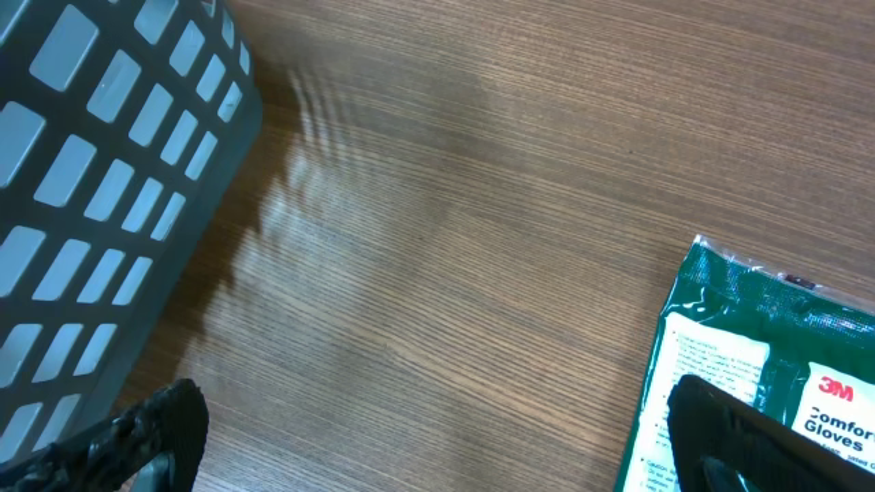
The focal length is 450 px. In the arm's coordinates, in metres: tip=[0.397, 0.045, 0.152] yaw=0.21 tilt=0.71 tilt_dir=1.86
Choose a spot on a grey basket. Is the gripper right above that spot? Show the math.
Grey basket: pixel (131, 101)
Spot straight below the gripper: (456, 377)
Gap right in the picture ≈ -0.130 m
Gap up in the picture ≈ 0.110 m
Picture right, in the arm's axes = (cos(yaw), sin(yaw)) = (cos(0.21), sin(0.21)) = (0.978, 0.208)
Picture up, in the arm's axes = (-sin(yaw), cos(yaw)) = (-0.208, 0.978)
Move = gap right * picture right + gap up * picture up = -0.130 * (0.978, 0.208) + 0.110 * (-0.208, 0.978) = (-0.150, 0.081) m
New position = tip + move = (0.397, 0.045) + (-0.150, 0.081) = (0.247, 0.126) m
Distance to move = sqrt((-0.150)^2 + 0.081^2) = 0.170 m
Lined up (within 0.02 m)? 0.170 >= 0.02, so no
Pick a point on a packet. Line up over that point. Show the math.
Packet: pixel (763, 332)
Spot straight below the gripper: (456, 377)
Gap right in the picture ≈ 0.165 m
Gap up in the picture ≈ 0.024 m
Picture right, in the arm's axes = (cos(yaw), sin(yaw)) = (cos(0.21), sin(0.21)) = (0.978, 0.208)
Picture up, in the arm's axes = (-sin(yaw), cos(yaw)) = (-0.208, 0.978)
Move = gap right * picture right + gap up * picture up = 0.165 * (0.978, 0.208) + 0.024 * (-0.208, 0.978) = (0.156, 0.058) m
New position = tip + move = (0.397, 0.045) + (0.156, 0.058) = (0.553, 0.103) m
Distance to move = sqrt(0.156^2 + 0.058^2) = 0.166 m
Lined up to begin with (within 0.02 m)? 0.166 >= 0.02, so no
